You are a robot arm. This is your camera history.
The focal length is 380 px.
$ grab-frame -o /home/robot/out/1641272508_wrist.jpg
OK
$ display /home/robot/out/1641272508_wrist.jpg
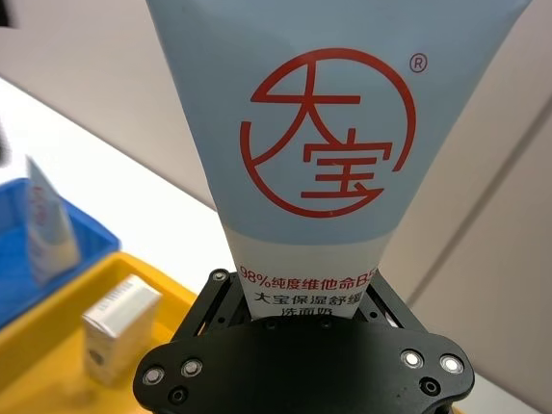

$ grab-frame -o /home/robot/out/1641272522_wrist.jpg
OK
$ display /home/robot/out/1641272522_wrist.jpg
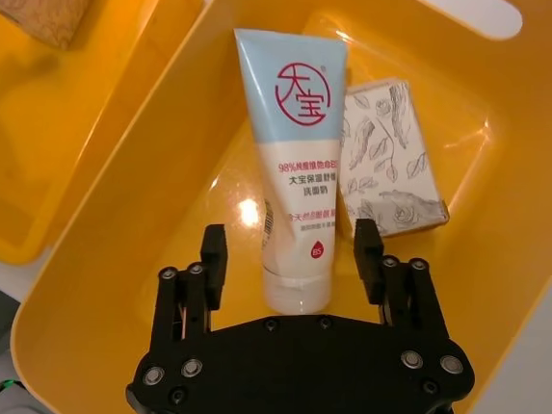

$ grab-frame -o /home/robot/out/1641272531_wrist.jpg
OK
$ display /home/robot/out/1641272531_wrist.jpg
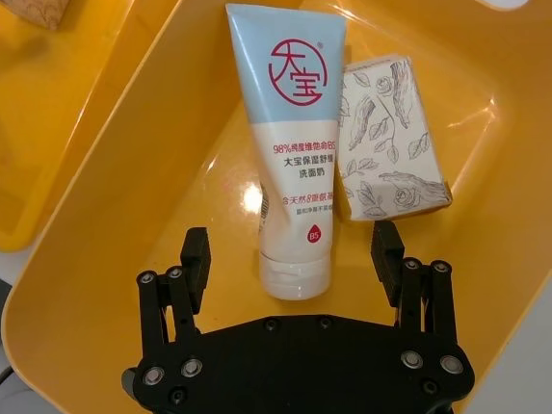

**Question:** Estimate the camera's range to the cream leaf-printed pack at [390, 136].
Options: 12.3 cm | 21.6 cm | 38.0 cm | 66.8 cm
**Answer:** 21.6 cm

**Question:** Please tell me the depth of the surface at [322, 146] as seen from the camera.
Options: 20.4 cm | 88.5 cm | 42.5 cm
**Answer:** 20.4 cm

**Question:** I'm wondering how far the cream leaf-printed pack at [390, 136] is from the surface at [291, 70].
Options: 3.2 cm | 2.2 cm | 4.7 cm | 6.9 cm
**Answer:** 6.9 cm

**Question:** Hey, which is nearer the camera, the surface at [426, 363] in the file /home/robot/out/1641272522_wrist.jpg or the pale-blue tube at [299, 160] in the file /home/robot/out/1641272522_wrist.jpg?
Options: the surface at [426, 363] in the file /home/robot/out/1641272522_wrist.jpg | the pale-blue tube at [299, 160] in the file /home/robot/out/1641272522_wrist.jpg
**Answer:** the surface at [426, 363] in the file /home/robot/out/1641272522_wrist.jpg

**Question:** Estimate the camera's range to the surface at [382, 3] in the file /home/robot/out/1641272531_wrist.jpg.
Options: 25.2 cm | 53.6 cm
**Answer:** 25.2 cm

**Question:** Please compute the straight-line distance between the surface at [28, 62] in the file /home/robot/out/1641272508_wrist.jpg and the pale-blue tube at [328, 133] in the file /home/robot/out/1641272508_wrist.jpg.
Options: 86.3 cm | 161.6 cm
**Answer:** 86.3 cm

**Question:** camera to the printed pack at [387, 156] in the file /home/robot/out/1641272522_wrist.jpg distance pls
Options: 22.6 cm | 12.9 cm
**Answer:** 22.6 cm

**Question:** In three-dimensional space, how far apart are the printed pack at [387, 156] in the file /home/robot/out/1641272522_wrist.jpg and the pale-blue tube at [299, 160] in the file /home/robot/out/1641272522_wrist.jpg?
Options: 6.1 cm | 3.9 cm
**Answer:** 6.1 cm

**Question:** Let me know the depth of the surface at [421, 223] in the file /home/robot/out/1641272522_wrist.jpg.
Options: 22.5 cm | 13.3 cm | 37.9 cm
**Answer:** 22.5 cm

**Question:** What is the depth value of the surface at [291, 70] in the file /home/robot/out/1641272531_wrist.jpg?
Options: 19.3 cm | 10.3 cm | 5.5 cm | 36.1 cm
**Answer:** 19.3 cm

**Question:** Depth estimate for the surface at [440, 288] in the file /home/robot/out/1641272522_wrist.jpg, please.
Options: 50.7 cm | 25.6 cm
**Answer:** 25.6 cm

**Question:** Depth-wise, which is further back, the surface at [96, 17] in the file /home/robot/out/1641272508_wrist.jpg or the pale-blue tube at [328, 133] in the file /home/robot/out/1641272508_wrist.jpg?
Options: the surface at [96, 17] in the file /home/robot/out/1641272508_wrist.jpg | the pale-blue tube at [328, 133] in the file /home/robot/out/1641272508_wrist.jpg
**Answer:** the surface at [96, 17] in the file /home/robot/out/1641272508_wrist.jpg

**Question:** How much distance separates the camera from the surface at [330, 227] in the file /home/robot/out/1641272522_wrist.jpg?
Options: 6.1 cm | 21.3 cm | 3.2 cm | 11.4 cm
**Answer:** 21.3 cm

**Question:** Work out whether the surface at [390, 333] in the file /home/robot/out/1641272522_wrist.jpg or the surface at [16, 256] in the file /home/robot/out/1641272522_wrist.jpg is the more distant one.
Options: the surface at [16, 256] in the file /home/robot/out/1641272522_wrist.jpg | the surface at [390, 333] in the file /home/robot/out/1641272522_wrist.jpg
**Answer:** the surface at [16, 256] in the file /home/robot/out/1641272522_wrist.jpg

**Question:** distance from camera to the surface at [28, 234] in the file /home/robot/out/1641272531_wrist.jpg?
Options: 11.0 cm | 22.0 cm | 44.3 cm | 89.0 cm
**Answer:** 22.0 cm

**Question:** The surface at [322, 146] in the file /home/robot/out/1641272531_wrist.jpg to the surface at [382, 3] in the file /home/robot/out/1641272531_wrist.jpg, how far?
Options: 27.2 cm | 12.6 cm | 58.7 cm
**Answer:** 12.6 cm

